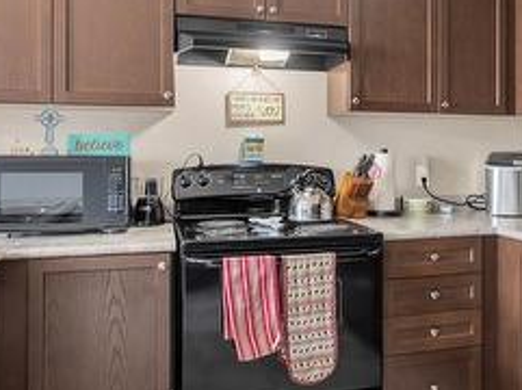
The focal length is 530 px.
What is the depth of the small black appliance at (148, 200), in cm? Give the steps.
Edges: (149, 178), (149, 226)
Physical size ~ 20.6 cm
Apparent size = 226 - 178 = 48 px
Depth = focal length * physical size / apparent size = 530 * 20.6 / 48 = 227.5 cm
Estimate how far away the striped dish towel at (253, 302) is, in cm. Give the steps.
Edges: (249, 255), (253, 360)
Physical size ~ 37.4 cm
Apparent size = sqrt((253 - 249)**2 + (360 - 255)**2) = 105 px
Depth = focal length * physical size / apparent size = 530 * 37.4 / 105 = 188.8 cm
